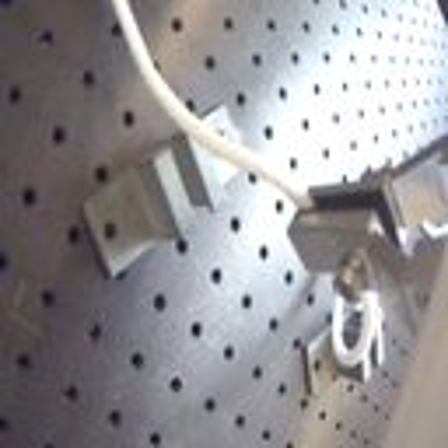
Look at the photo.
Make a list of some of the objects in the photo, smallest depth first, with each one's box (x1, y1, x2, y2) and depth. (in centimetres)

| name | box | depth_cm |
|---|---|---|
| silver metal bracket | [84, 108, 234, 276] | 16.2 |
| silver metal bracket | [301, 312, 385, 396] | 24.2 |

